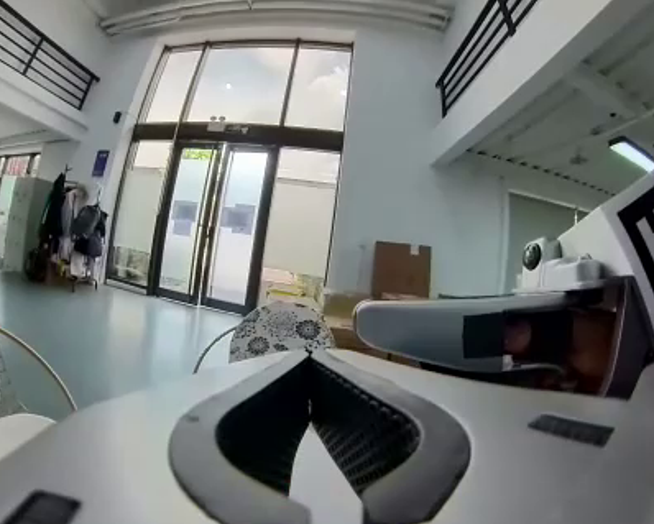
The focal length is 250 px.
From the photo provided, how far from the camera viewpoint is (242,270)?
10.027ft

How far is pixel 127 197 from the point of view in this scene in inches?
113.45

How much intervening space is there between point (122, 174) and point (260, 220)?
90.16 inches

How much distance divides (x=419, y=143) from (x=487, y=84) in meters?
1.131

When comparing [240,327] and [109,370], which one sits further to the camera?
[109,370]

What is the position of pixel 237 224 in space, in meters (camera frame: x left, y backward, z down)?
(1.158, -3.049, -0.478)

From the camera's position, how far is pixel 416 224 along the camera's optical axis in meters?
2.837

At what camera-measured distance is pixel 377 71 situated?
2.764 meters

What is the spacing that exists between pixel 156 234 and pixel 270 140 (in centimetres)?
201.2

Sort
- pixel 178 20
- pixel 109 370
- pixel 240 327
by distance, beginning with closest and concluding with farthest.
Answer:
1. pixel 240 327
2. pixel 109 370
3. pixel 178 20

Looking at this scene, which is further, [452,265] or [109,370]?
[452,265]

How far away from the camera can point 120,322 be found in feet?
6.284

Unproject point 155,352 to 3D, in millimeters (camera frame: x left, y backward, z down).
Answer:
(1323, -1664, 749)

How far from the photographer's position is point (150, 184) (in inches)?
114.65

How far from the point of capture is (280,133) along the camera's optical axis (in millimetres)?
3007

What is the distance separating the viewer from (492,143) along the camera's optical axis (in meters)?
2.429

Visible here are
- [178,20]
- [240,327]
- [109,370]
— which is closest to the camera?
[240,327]

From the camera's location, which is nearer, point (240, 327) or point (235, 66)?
point (240, 327)

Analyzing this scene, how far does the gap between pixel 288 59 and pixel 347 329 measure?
376.2cm

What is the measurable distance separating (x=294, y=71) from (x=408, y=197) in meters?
2.473

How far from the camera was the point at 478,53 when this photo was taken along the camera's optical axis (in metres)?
1.865

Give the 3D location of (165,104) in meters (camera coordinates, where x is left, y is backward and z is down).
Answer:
(2.488, -2.886, -2.394)

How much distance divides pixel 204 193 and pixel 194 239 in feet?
2.085
